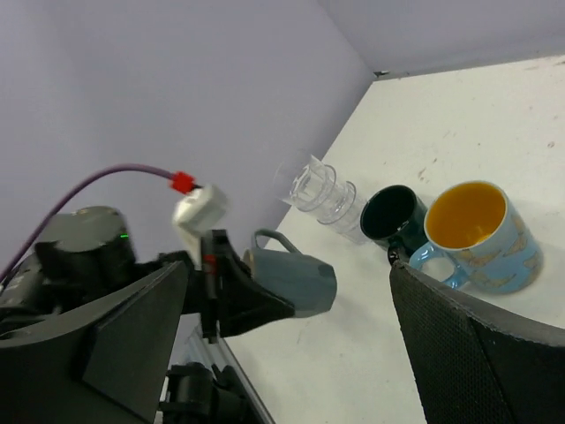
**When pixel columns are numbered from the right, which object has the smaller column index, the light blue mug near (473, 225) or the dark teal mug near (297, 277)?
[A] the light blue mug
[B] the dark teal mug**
[A]

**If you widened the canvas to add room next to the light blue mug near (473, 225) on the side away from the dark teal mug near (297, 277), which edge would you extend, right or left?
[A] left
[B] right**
[B]

